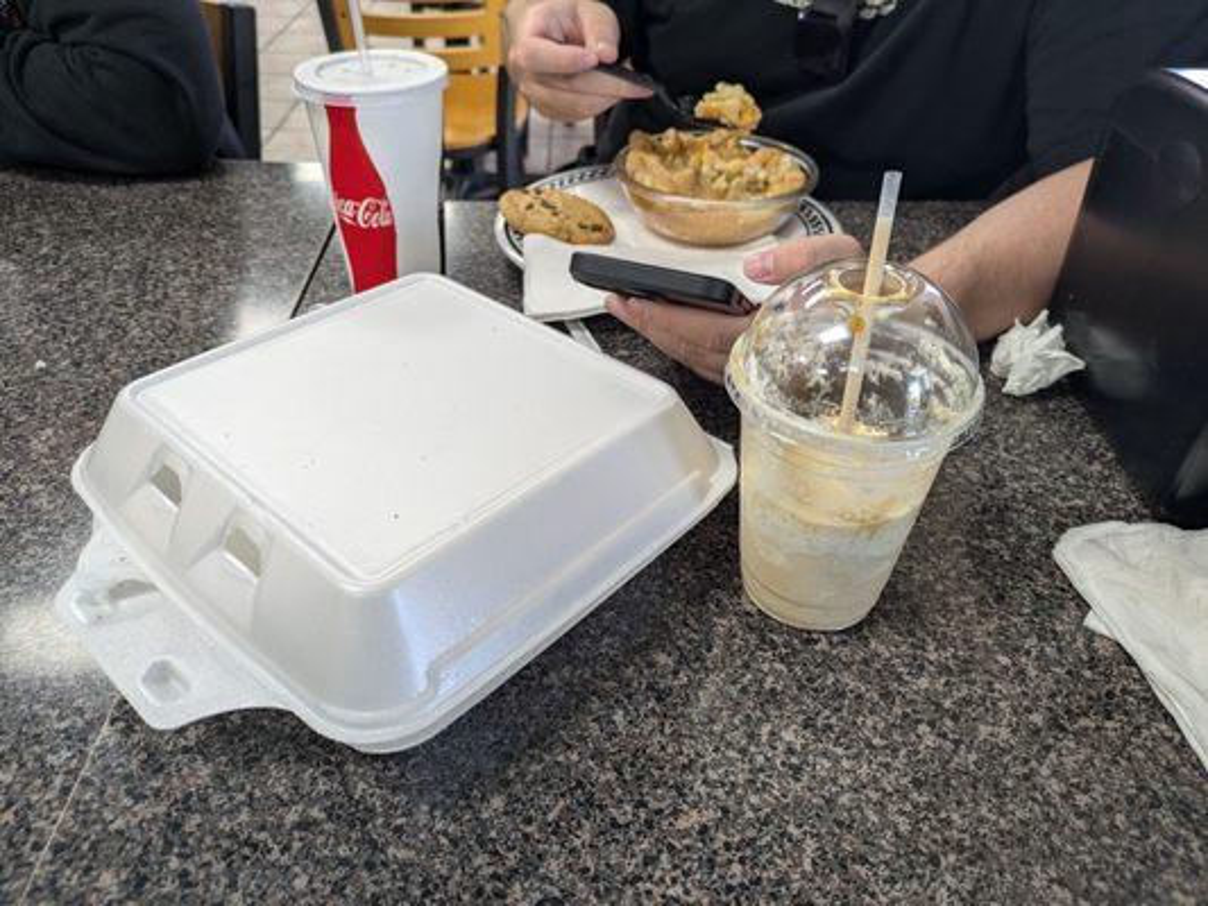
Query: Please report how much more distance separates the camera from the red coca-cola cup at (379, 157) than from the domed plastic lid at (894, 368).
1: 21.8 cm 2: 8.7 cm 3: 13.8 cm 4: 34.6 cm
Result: 3
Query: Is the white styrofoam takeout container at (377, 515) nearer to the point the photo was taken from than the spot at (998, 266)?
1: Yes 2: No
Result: 1
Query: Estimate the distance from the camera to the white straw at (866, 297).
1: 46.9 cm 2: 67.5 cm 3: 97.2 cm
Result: 1
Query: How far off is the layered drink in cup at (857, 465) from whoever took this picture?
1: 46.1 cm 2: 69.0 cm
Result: 1
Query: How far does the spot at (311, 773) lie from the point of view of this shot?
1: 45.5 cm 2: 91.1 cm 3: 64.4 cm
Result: 1
